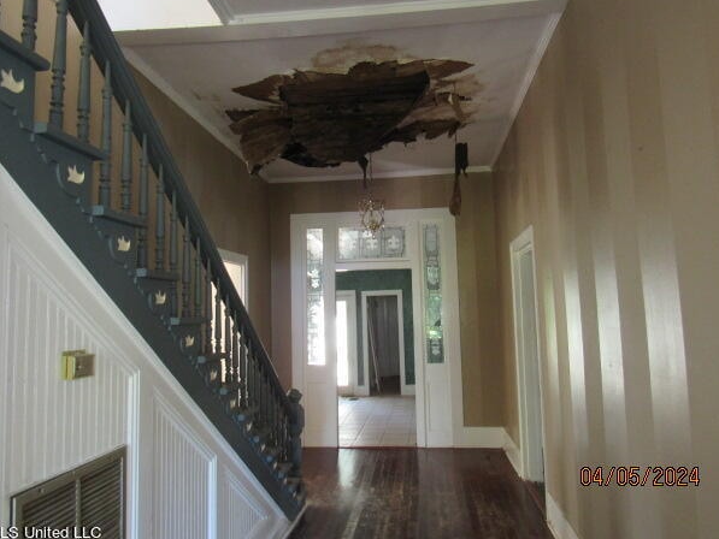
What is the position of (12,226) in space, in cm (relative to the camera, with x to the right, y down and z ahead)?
(-98, -12, 136)

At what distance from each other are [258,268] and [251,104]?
6.58 feet

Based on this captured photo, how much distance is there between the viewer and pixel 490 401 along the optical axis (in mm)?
5374

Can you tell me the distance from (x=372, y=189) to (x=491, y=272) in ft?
5.61

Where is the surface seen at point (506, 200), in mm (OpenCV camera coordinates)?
(1435, -676, 4647)

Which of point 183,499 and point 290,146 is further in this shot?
point 290,146

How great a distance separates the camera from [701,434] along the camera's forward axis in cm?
138

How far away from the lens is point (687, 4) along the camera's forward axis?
4.47ft

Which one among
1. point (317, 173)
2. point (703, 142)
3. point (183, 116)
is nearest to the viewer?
point (703, 142)

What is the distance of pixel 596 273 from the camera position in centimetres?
221

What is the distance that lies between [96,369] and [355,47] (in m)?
2.37

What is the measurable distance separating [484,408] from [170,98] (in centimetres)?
439

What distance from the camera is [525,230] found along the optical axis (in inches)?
147

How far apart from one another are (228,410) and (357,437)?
3810 mm

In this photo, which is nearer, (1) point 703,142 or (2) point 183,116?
(1) point 703,142

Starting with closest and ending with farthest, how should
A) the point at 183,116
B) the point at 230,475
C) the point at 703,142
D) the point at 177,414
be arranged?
the point at 703,142 < the point at 177,414 < the point at 230,475 < the point at 183,116

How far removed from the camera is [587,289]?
2.36m

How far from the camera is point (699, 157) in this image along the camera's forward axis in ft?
4.35

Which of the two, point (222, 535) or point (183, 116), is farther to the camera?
point (183, 116)

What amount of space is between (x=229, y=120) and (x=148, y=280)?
2.60m

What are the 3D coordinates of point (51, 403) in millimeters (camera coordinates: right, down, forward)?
(-946, 412, 1480)

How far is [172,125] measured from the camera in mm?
3573

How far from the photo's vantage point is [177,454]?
2.20 m
